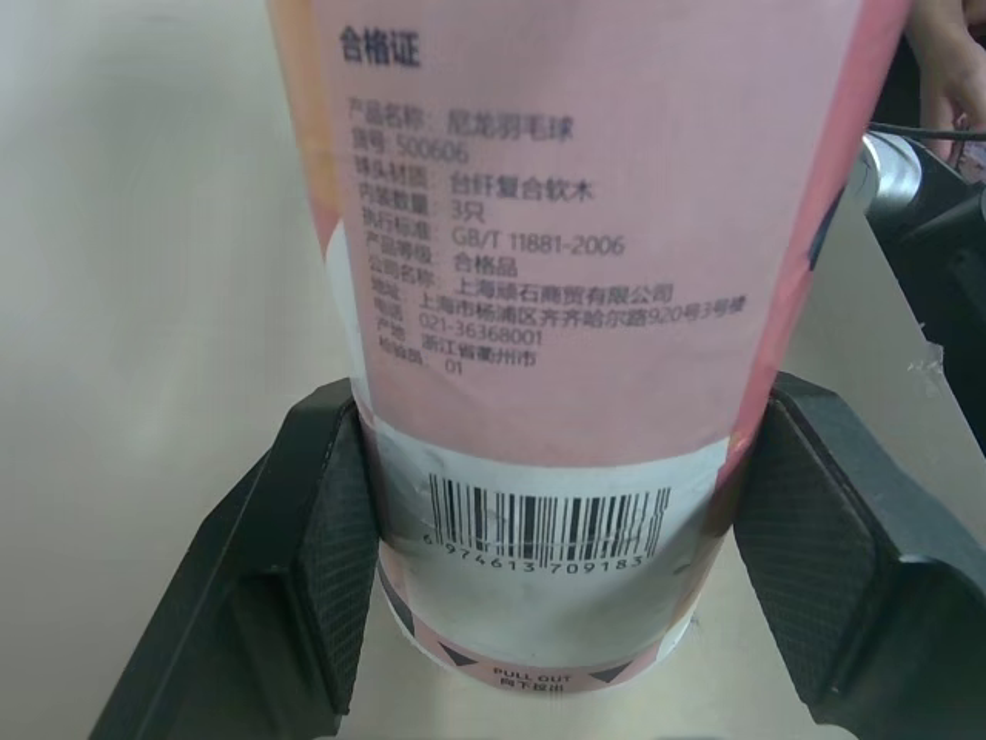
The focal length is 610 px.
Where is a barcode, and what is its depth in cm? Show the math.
Position in the image: (546, 531)
Edge pixels: (433, 517), (660, 529)
Size in the image = √((660 − 433)² + (529 − 517)²) = 227 px
True size ≈ 2.6 cm
Distance from the camera = focal length × true size ÷ size in the image = 610 × 2.6 ÷ 227 = 7.0 cm
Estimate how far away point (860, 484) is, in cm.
6.0
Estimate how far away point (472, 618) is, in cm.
7.8
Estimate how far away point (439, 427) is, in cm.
6.2
